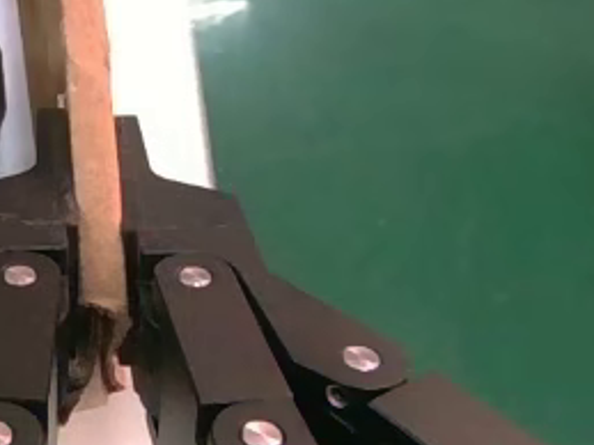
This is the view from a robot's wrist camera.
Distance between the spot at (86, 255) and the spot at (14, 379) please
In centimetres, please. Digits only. 3.3
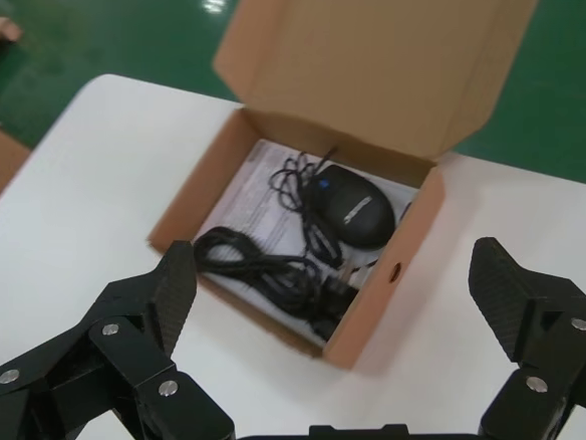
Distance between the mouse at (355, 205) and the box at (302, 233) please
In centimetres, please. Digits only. 5.8
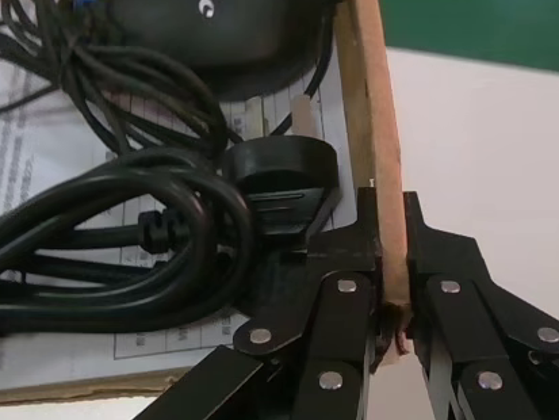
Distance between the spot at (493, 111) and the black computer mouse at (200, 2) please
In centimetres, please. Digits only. 23.0
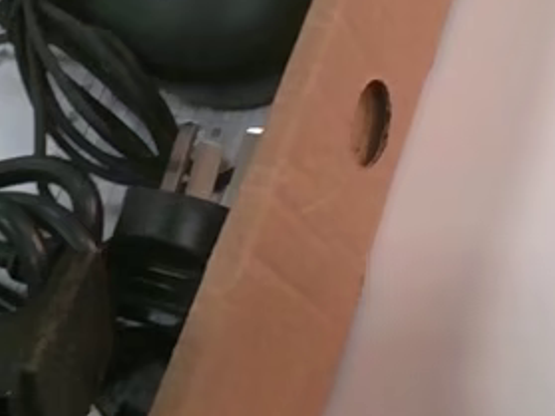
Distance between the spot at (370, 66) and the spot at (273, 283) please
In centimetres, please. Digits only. 5.4
